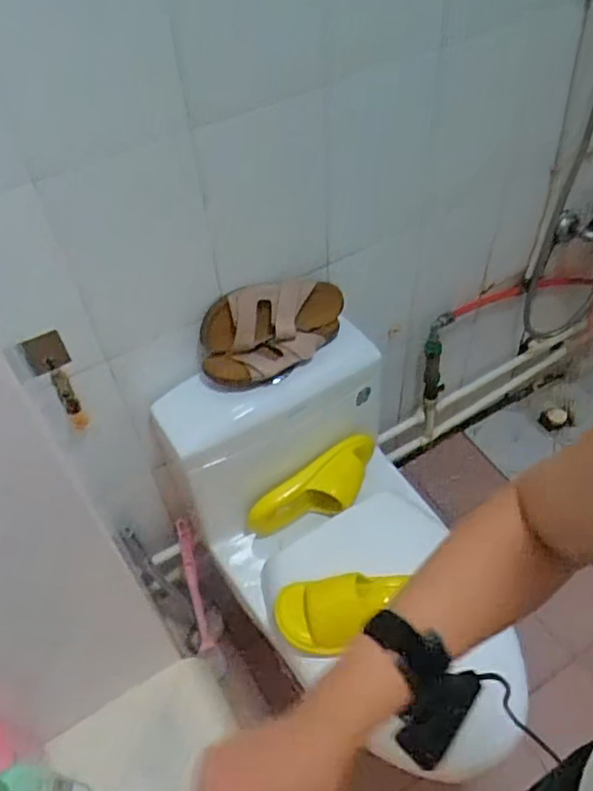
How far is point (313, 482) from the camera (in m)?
1.11
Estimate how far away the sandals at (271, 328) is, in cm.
102.8
